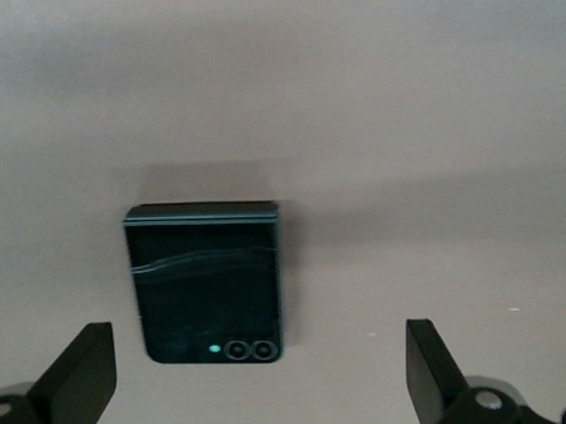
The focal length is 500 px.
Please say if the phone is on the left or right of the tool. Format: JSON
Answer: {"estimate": "left"}
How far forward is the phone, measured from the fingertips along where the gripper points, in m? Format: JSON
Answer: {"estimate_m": 0.068}
